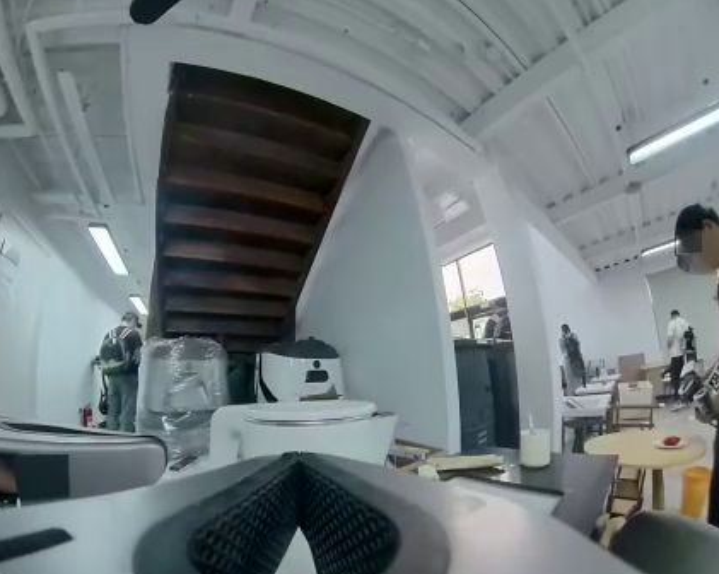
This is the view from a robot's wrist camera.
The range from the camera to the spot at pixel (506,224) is 76.6 inches.
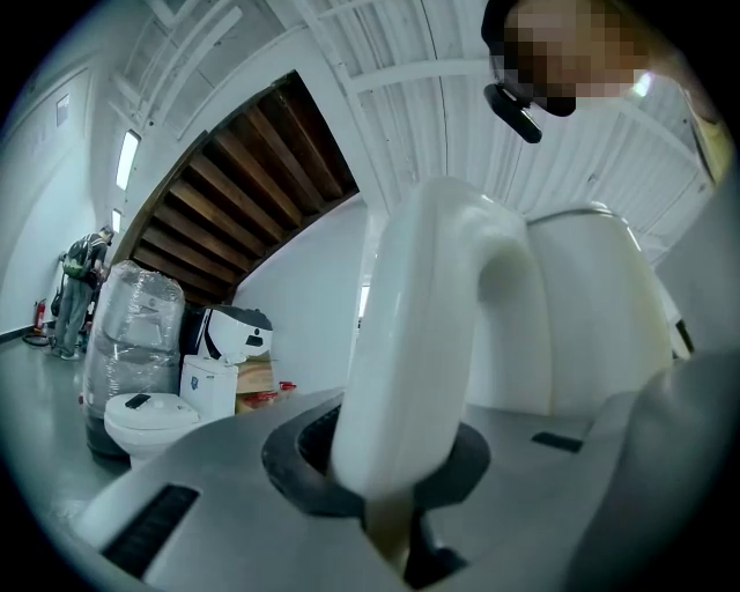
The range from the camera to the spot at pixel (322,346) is 54.5 inches.
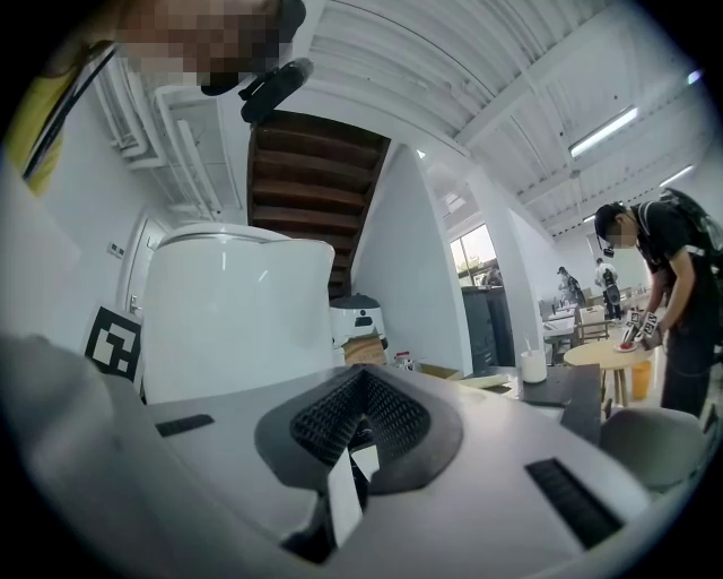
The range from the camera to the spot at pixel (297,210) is 67.2 inches.
